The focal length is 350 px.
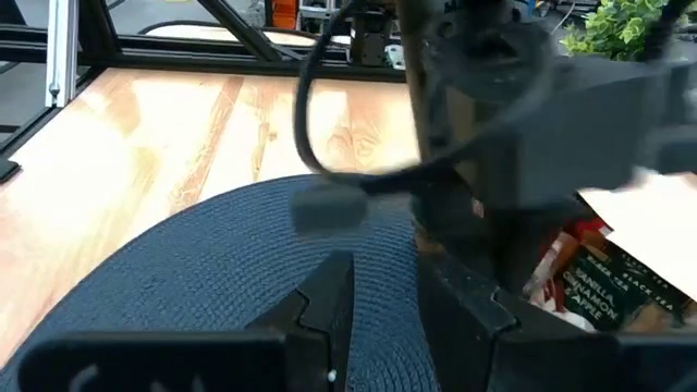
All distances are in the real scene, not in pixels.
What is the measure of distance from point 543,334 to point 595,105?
7.5 centimetres

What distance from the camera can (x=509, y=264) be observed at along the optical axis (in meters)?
0.169

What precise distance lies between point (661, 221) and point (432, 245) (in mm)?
311

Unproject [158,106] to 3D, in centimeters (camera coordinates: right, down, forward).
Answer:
(-22.8, -10.8, 41.3)

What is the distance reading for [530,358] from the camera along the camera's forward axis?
47 mm

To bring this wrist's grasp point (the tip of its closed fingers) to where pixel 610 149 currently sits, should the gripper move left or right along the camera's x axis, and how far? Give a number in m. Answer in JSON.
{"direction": "right", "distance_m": 0.067}

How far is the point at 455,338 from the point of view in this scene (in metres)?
0.072

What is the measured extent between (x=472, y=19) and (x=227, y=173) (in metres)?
0.261

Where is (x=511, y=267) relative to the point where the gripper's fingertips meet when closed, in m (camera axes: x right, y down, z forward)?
(0.067, 0.015, 0.059)

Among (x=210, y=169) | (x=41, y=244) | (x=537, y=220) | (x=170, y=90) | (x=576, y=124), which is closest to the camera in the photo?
(x=576, y=124)

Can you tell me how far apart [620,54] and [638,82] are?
376mm

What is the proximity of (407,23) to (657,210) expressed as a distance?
1.159 feet

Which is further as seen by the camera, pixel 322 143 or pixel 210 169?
pixel 322 143

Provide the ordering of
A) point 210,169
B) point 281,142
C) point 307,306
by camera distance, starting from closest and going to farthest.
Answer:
point 307,306 → point 210,169 → point 281,142

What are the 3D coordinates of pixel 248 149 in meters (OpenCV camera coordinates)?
(-0.106, -0.049, 0.365)

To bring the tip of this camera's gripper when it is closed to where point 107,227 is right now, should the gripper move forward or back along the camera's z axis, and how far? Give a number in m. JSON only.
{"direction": "forward", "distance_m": 0.165}

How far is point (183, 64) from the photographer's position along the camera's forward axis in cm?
47.8

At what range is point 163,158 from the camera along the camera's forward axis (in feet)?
1.127

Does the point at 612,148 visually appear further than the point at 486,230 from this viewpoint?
No

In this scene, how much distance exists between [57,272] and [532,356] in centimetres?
30.2

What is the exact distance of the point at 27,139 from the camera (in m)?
0.345

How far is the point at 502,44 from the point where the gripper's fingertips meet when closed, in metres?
0.095

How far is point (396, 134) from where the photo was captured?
1.350ft

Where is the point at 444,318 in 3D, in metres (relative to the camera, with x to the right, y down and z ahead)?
(0.021, 0.027, 0.078)

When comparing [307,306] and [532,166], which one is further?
[532,166]

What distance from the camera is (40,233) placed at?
0.265 meters

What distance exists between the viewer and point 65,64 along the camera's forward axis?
0.398 m
